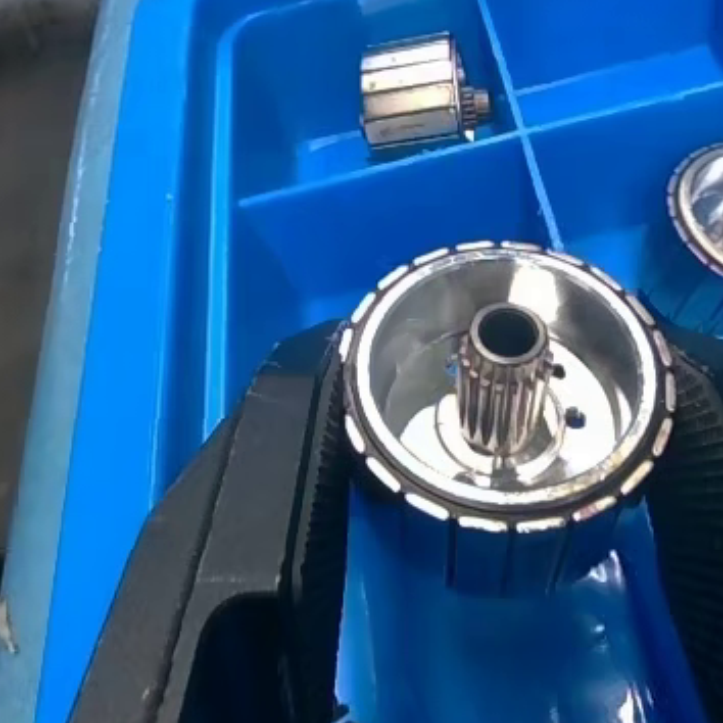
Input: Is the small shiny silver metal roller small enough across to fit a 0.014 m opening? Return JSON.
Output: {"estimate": false}
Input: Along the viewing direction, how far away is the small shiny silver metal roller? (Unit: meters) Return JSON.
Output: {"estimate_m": 0.079}
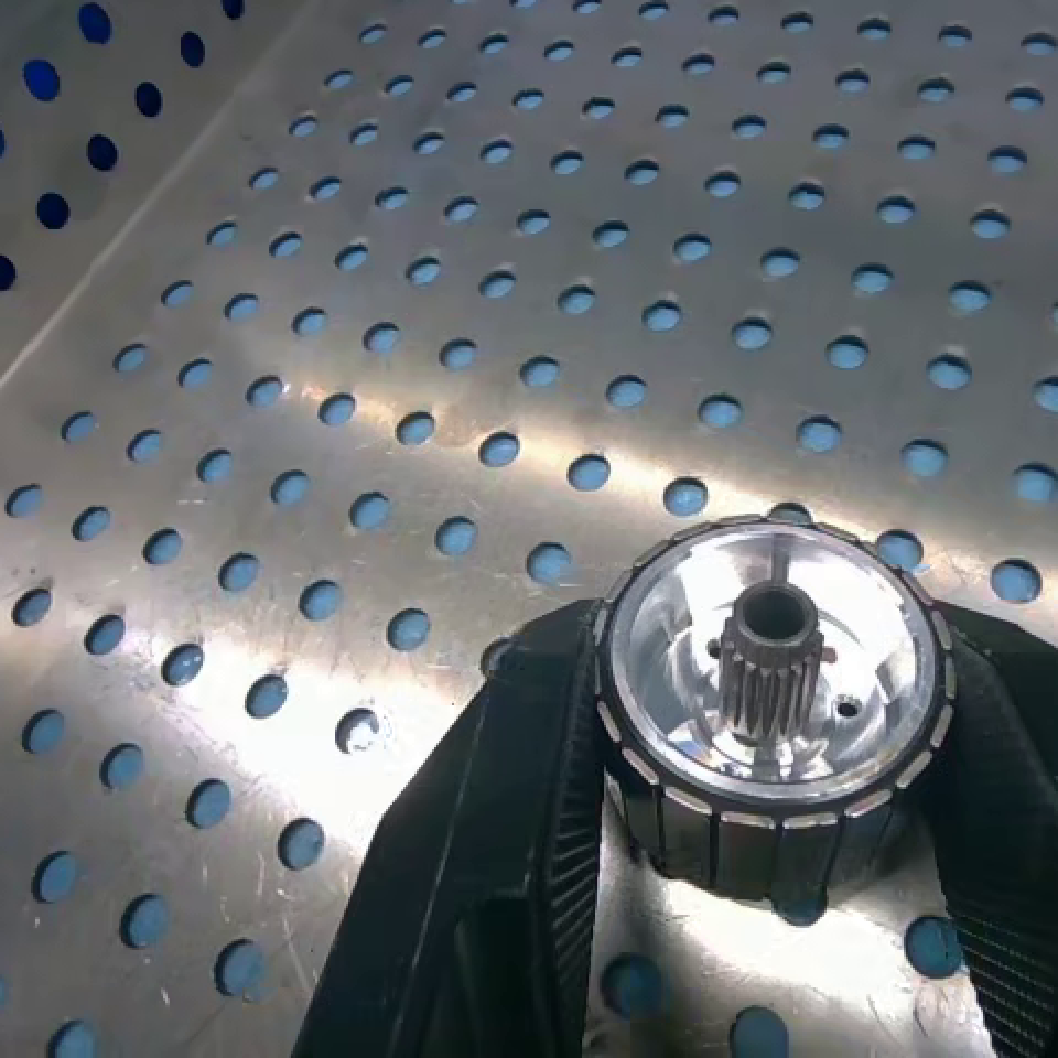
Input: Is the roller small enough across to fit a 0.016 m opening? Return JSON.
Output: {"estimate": false}
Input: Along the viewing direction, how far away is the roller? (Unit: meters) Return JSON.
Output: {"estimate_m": 0.081}
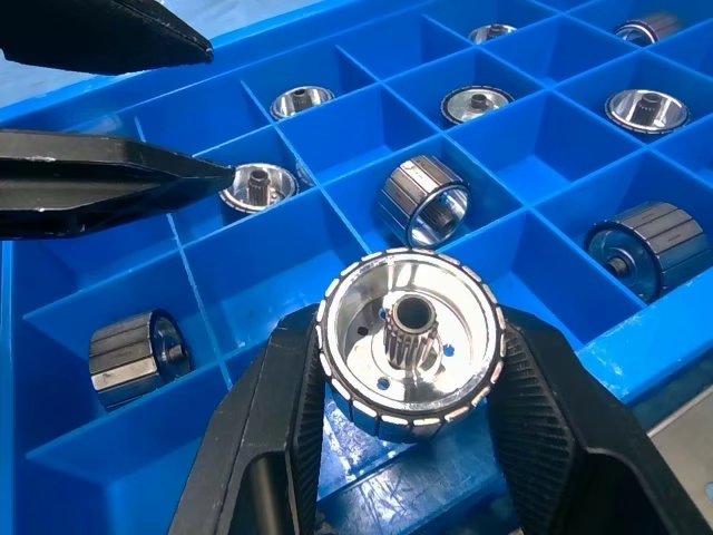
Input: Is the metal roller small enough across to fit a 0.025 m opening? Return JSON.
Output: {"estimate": false}
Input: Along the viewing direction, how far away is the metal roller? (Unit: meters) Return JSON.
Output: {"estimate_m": 0.078}
